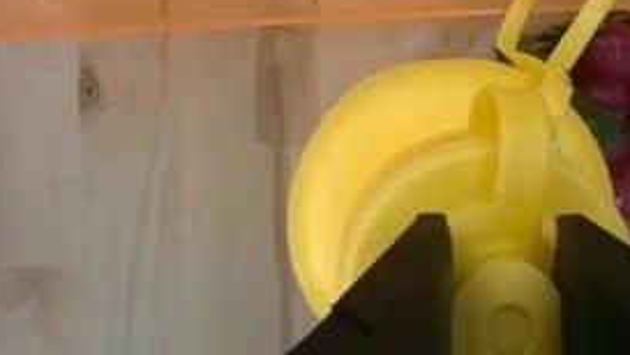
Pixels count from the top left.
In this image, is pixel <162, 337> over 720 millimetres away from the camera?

No

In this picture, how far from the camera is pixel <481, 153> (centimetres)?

Maybe 10.5 centimetres.

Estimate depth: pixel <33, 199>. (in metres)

Roughly 0.294 metres.

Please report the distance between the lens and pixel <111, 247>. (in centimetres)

29.6 centimetres from the camera.

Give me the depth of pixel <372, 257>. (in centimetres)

11.0 centimetres.

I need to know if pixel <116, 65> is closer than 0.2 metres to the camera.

No

